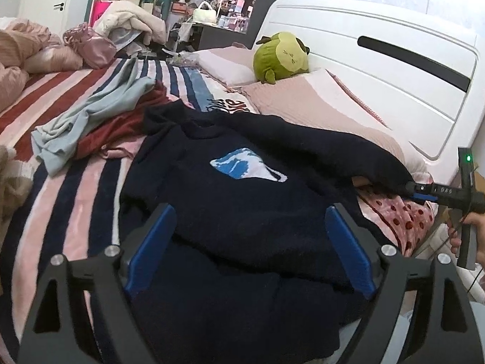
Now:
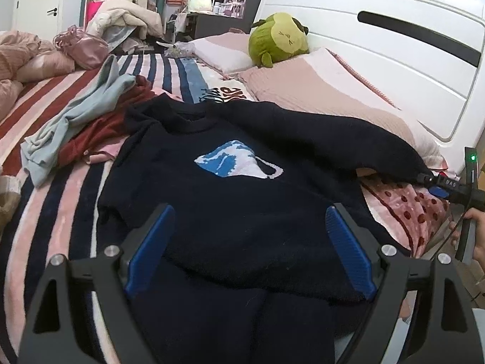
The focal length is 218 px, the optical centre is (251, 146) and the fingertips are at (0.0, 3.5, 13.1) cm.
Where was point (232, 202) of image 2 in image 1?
[248, 199]
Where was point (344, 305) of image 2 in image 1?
[347, 292]
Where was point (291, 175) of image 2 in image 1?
[294, 181]
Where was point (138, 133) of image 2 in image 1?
[160, 133]
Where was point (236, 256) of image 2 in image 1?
[255, 243]
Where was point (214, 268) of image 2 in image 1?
[237, 253]
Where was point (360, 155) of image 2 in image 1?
[356, 166]
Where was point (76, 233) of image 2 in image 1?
[96, 222]
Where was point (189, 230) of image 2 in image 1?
[212, 221]
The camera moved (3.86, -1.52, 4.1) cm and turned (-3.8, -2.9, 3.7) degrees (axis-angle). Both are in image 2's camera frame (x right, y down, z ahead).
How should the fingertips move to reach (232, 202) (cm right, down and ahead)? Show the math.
In image 1: (248, 199)
Lens distortion: small
With the camera's turn undone = (248, 199) rotated by (3.8, 2.9, -3.7) degrees = (262, 184)
Disparity in x = 262 − 232 = 30 px
Pixels from centre = 262 − 251 = 11 px
Depth = (focal length × move right − pixels from centre × move ahead) ÷ disparity = (218 × 3.86 − 11 × 4.1) ÷ 30 = (841.48 − 45.1) ÷ 30 = 796.38 ÷ 30 = 26.5 cm
Right of the camera = (x − centre x) × depth ÷ focal length = (232 − 251) × 26.5 ÷ 218 = -2.3 cm
Down from the camera = (y − centre y) × depth ÷ focal length = (202 − 146) × 26.5 ÷ 218 = 6.8 cm
From the fingertips = (right, down, depth) − fingertips = (-2.3, 6.8, 26.5) − (0.0, 3.5, 13.1) = (-2.3, 3.3, 13.4) cm
If I closed now, would that point be between the fingertips? no
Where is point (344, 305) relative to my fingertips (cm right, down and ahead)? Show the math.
In image 1: (347, 292)
Lens distortion: too large to triangulate
Depth by eye ≈ 17.6 cm
Right of the camera ≈ 10.2 cm
Down from the camera ≈ 17.5 cm
From the fingertips = (right, down, depth) − fingertips = (10.2, 17.5, 17.6) − (0.0, 3.5, 13.1) = (10.2, 14.0, 4.5) cm
If I closed now, would that point be between the fingertips? no
